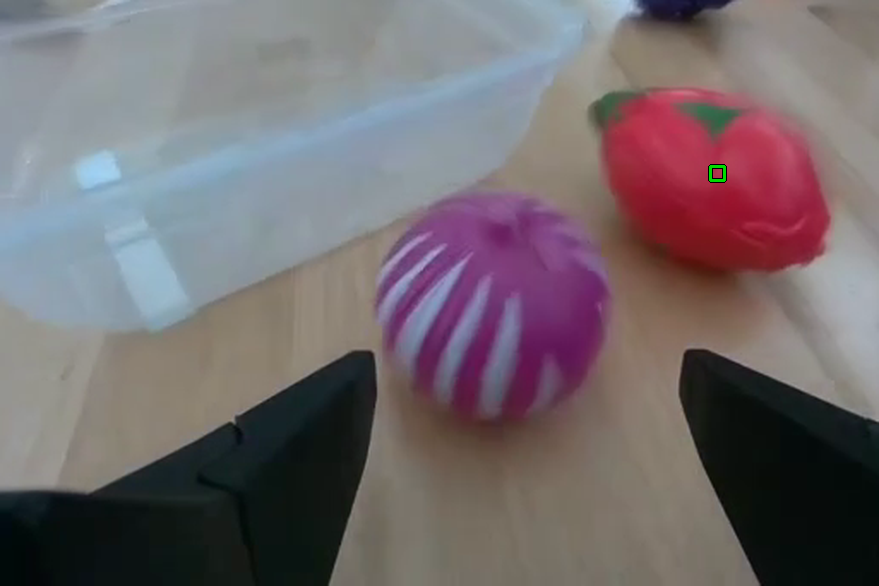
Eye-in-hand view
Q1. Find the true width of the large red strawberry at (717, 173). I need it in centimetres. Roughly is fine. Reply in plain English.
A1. The breadth of the large red strawberry at (717, 173) is about 6 cm.

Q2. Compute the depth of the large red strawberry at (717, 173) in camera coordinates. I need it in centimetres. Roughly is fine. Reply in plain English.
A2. The distance from the camera to the large red strawberry at (717, 173) is 14 cm.

